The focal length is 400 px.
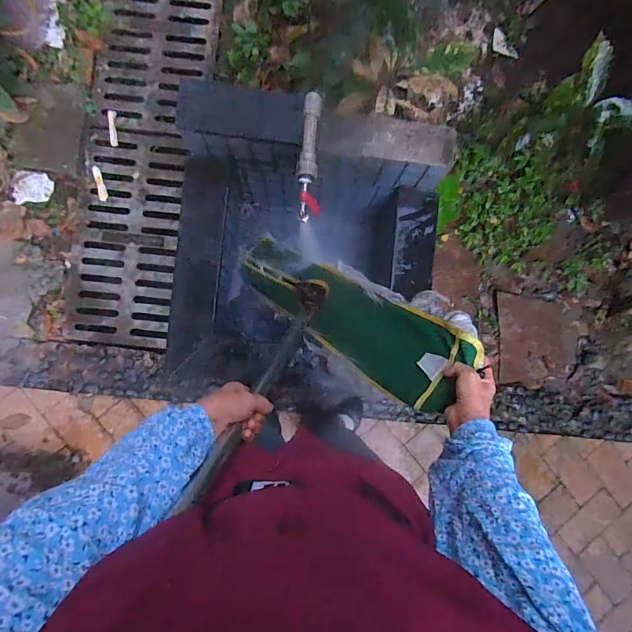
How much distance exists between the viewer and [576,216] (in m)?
1.336

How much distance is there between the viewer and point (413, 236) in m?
0.987

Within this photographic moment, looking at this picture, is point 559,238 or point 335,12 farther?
point 559,238

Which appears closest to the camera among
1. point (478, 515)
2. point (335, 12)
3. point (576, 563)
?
point (478, 515)

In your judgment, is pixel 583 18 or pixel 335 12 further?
pixel 583 18

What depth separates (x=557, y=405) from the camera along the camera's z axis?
1.344 m

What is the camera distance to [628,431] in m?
1.321

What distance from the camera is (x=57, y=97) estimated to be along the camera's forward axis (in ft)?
4.314

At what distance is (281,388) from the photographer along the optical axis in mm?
1286

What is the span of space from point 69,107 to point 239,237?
0.720m

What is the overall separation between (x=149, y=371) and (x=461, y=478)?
106.8 cm

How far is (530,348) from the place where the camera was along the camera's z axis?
1.347m

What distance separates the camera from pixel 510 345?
134.0 cm

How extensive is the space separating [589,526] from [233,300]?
1.391 metres

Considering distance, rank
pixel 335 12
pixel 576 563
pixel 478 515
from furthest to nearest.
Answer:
pixel 576 563 → pixel 335 12 → pixel 478 515

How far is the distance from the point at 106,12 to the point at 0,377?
1201mm

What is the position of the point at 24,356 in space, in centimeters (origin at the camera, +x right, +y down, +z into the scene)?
(-86.6, 12.6, 122.1)

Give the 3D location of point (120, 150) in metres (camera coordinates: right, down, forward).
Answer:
(-0.610, -0.512, 1.309)

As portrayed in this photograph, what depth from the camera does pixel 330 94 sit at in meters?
1.038

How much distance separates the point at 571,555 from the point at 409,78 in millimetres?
1496

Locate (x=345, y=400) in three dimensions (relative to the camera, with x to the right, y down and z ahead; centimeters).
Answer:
(10.3, 28.8, 132.7)

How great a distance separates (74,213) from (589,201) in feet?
5.509

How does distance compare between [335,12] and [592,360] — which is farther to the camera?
[592,360]
